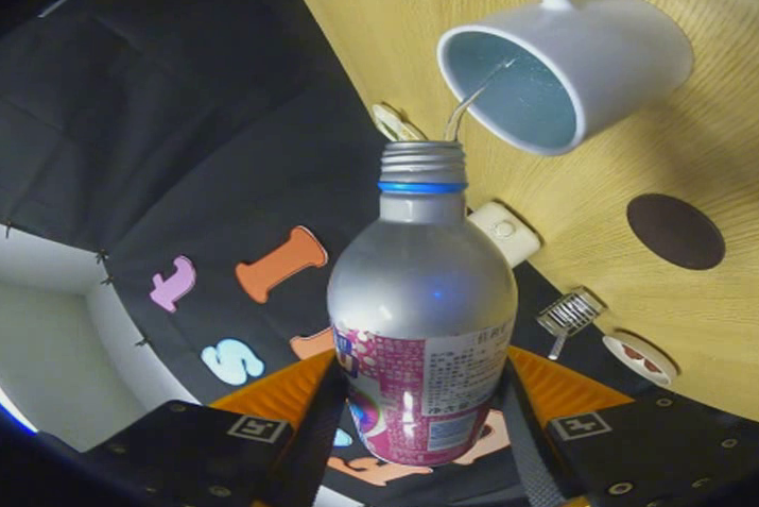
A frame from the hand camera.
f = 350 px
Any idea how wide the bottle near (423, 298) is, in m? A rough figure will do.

0.06

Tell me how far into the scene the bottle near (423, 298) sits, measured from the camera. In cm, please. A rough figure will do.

10

